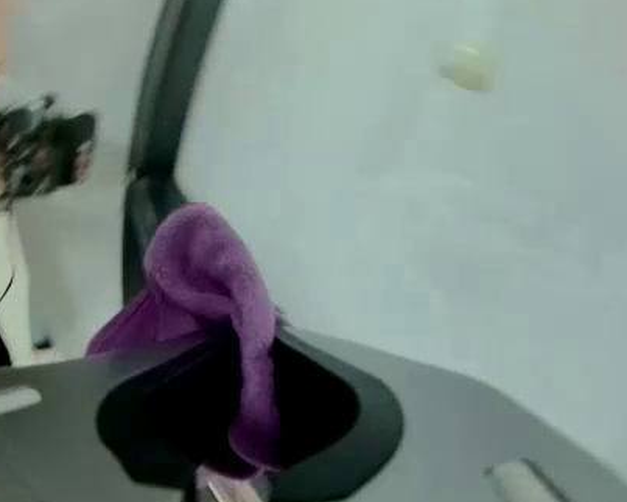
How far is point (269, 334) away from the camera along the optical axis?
10.2 centimetres

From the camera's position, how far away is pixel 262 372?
10.0cm

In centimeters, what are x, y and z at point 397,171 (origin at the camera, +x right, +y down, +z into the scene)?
(7.0, -6.2, 18.5)

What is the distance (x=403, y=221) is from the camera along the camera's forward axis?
7.62 inches

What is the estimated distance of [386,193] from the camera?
0.196m

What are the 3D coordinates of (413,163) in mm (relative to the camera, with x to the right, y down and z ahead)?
(80, -65, 176)

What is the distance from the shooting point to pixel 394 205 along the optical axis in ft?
0.639

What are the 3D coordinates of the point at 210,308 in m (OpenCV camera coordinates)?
(-0.045, 0.027, 0.099)

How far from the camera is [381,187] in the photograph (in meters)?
0.196

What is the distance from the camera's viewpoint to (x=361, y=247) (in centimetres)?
22.0

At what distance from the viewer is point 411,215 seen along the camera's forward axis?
0.189m

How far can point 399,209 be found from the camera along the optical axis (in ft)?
0.635
